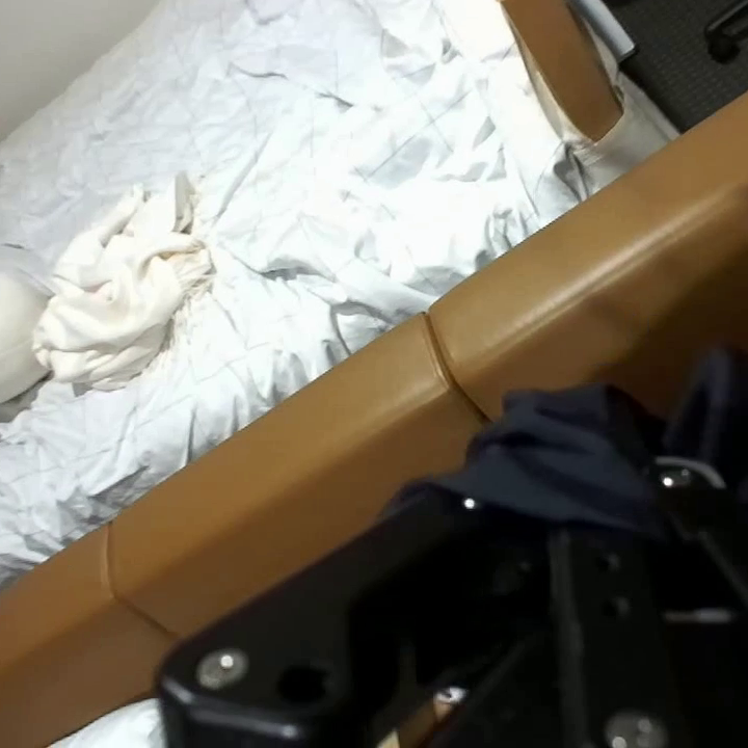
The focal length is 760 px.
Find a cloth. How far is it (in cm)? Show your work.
Pixel: (129, 271)
Edges: (58, 380), (189, 183)
Apparent size = sqrt((189 - 58)**2 + (380 - 183)**2) = 237 px
Real size ~ 52.7 cm
Distance from the camera = focal length * real size / apparent size = 760 * 52.7 / 237 = 169.0 cm
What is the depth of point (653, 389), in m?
1.000
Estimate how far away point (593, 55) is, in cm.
100.6
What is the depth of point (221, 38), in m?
1.975
